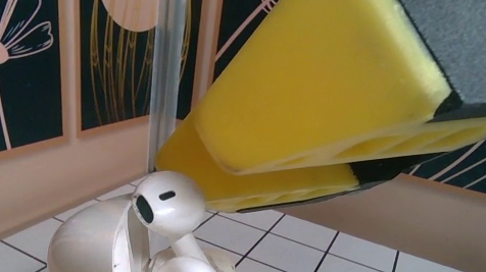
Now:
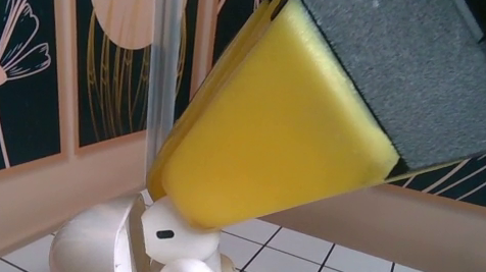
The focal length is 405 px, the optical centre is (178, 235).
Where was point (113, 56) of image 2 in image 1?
[117, 38]
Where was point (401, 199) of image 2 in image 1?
[407, 187]
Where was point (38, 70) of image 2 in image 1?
[40, 50]
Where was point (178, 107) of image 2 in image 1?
[181, 92]
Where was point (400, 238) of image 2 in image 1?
[405, 227]
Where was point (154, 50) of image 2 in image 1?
[158, 32]
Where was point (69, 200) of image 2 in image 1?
[71, 184]
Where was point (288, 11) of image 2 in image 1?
moved
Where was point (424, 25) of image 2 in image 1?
out of view
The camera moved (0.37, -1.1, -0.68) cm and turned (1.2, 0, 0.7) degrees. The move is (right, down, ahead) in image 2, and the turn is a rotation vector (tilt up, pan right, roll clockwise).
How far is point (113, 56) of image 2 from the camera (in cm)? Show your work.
In image 1: (117, 38)
Lens distortion: small
With the camera's turn undone = (117, 38) rotated by (-1.2, 0, -0.7) degrees = (115, 49)
Disparity in y = 49 − 56 = -7 px, too small to triangulate
Estimated depth ≈ 72.3 cm
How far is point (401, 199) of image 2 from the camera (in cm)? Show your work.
In image 1: (407, 187)
Lens distortion: small
With the camera's turn undone = (407, 187) rotated by (-1.2, 0, -0.7) degrees = (406, 193)
Disparity in y = 193 − 199 = -6 px, too small to triangulate
Estimated depth ≈ 70.4 cm
